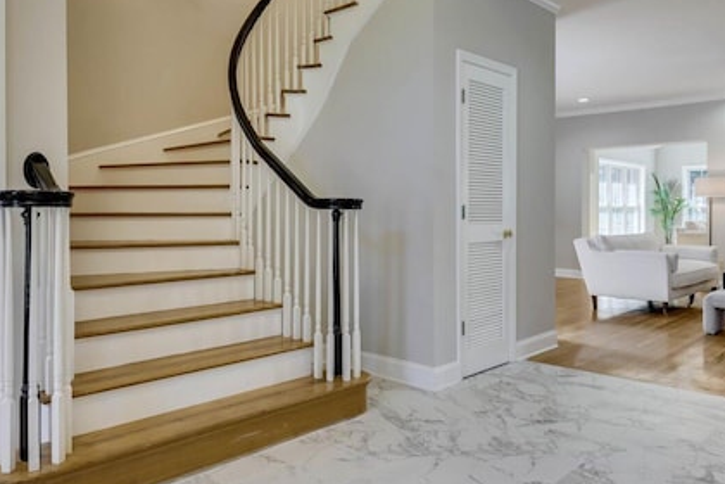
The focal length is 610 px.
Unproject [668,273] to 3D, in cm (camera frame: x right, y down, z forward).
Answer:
(312, 32, 626)

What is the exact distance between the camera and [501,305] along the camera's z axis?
13.9ft

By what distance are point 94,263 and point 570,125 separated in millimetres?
8269

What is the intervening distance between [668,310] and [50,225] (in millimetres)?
6461

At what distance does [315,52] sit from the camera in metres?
4.28

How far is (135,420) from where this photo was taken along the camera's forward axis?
8.32 ft

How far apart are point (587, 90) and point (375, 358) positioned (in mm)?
5724

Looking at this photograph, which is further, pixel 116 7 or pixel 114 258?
pixel 116 7

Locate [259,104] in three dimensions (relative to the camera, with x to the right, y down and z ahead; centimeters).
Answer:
(-78, -104, 455)

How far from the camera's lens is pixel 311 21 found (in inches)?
172

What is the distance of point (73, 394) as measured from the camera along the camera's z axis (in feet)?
7.72

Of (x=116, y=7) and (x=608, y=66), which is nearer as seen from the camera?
(x=116, y=7)

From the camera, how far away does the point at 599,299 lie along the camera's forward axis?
7418 millimetres

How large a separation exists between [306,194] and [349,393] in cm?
106

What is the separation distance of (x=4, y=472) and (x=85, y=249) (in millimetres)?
1468

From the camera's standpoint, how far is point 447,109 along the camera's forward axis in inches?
145

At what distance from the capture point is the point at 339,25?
4.09 meters

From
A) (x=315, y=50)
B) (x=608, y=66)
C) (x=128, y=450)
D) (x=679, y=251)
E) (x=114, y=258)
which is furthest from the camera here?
(x=679, y=251)

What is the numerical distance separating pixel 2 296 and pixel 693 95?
8.81 m

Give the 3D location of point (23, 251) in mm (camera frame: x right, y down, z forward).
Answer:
(-1262, 35, 2233)

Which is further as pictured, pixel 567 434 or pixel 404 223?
pixel 404 223

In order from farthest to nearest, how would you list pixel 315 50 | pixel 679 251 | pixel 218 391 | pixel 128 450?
1. pixel 679 251
2. pixel 315 50
3. pixel 218 391
4. pixel 128 450

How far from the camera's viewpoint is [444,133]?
12.1 ft
